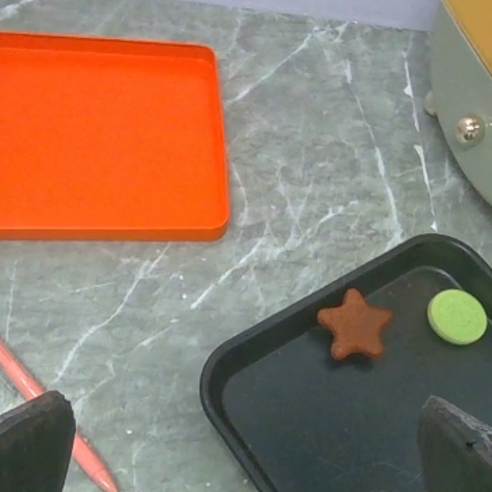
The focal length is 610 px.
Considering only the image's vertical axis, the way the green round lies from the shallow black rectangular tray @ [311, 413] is up.
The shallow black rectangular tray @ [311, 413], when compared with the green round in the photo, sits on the left.
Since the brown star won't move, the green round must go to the left in the image to meet it.
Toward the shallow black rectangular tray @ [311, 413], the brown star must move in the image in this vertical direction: down.
